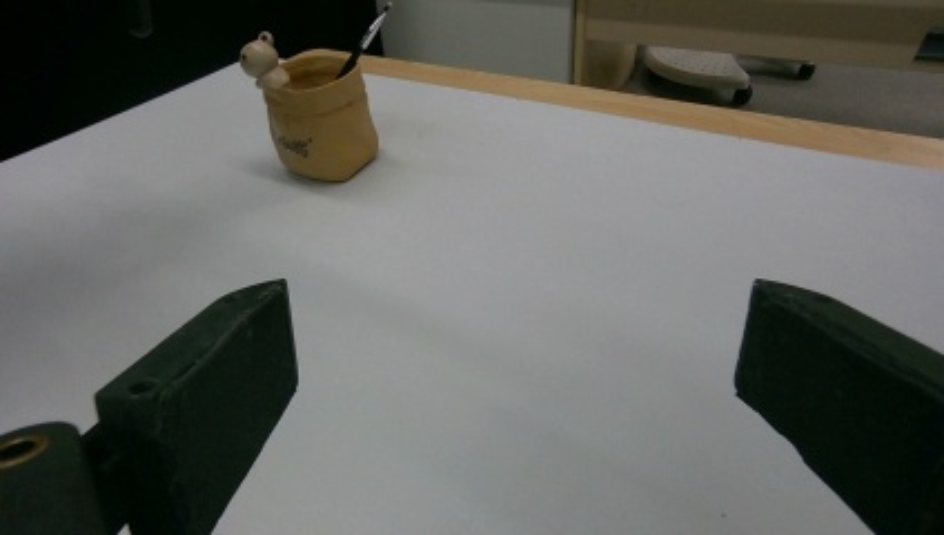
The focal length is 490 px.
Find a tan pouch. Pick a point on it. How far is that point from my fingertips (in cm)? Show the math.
Where the fingertips would meet: at (509, 295), depth ≈ 11.2 cm
Tan pouch: at (323, 130), depth ≈ 35.5 cm
Ahead = object depth - fingertip depth = 35.5 - 11.2 = 24.3 cm
Right of the fingertips ≈ -11.7 cm
Down from the fingertips ≈ -10.7 cm
Total distance = √(ahead² + right² + down²) = √(24.3² + (-11.7)² + (-10.7)²) = 29.0 cm
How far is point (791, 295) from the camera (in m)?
0.08
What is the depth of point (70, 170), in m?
0.45
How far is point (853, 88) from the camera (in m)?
1.73
